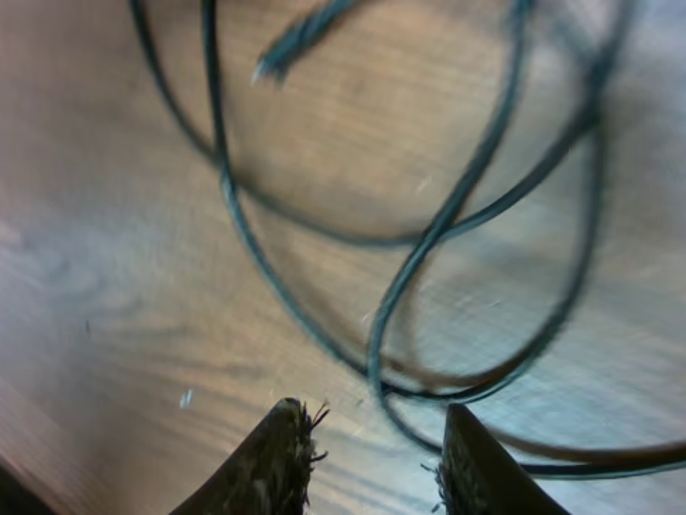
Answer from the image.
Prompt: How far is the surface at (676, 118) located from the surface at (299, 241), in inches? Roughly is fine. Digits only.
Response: 5

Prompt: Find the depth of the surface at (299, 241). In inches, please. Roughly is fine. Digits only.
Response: 7

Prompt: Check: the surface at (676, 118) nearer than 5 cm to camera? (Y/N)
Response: N

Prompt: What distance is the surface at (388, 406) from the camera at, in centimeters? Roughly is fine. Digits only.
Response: 18

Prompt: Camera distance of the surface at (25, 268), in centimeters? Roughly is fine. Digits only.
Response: 31

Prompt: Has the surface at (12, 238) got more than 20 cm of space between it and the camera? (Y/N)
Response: Y

